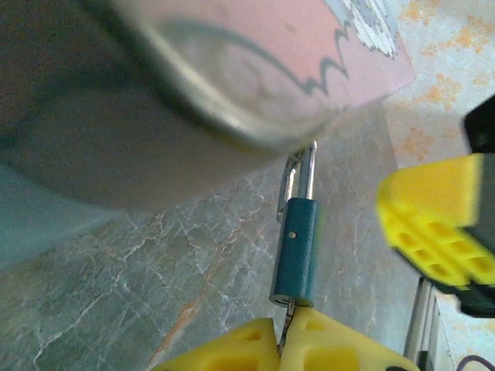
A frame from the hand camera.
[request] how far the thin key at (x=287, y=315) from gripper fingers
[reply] The thin key at (x=287, y=315) is 0.7 cm away.
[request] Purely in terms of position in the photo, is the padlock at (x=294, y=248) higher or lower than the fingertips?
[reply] The padlock at (x=294, y=248) is higher in the photo.
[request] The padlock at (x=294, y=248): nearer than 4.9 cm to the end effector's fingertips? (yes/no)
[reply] Yes
